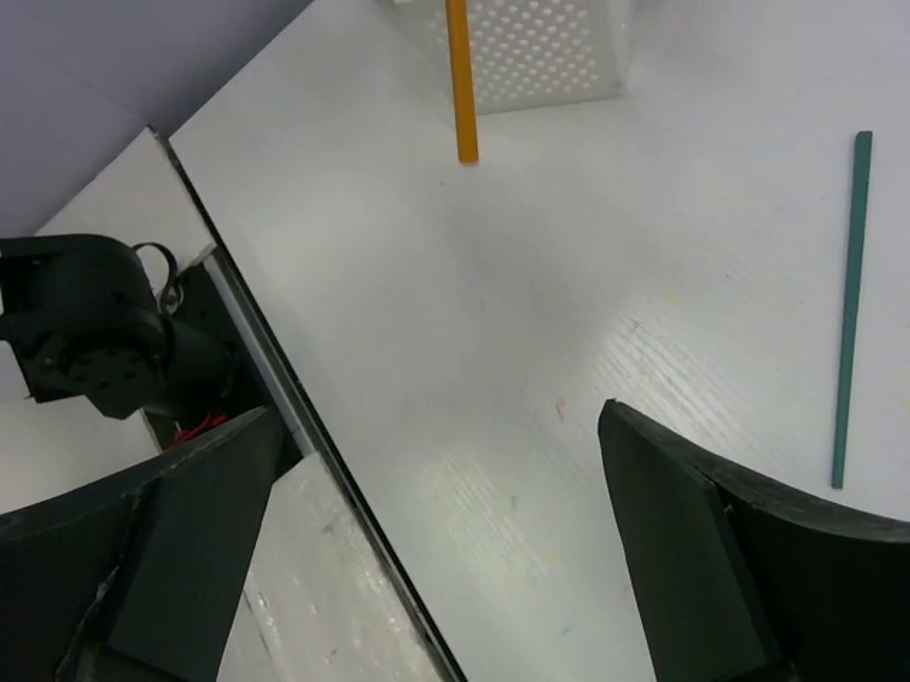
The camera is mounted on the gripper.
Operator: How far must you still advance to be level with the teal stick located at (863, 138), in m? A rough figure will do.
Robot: Approx. 0.19 m.
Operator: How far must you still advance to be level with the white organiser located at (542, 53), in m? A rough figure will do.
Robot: Approx. 0.26 m.
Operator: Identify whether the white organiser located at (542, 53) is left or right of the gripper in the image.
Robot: Right.
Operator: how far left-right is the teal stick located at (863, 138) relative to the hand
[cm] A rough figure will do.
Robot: 22 cm right.
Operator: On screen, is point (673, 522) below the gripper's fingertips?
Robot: Yes.
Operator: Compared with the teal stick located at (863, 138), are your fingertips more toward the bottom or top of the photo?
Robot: Bottom.
